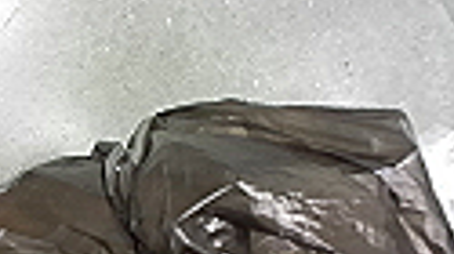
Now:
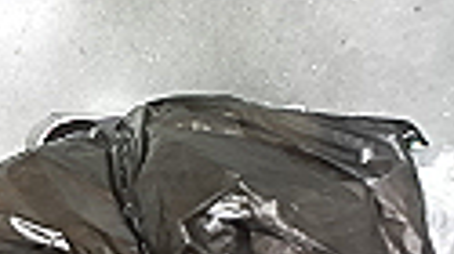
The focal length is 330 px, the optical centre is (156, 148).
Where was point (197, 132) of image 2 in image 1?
moved
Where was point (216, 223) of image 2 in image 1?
moved
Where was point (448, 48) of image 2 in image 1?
hidden
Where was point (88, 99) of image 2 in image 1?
hidden
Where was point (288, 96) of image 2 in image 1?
hidden
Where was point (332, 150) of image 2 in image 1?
moved
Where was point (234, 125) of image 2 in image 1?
moved
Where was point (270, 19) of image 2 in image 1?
hidden
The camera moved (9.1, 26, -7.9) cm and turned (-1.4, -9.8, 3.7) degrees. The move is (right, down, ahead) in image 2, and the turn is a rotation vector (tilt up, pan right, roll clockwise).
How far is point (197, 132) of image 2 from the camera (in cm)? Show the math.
In image 1: it moved, so can't triangulate
Estimated depth ≈ 14.0 cm
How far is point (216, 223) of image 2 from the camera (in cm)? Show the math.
In image 1: it moved, so can't triangulate
Estimated depth ≈ 11.8 cm
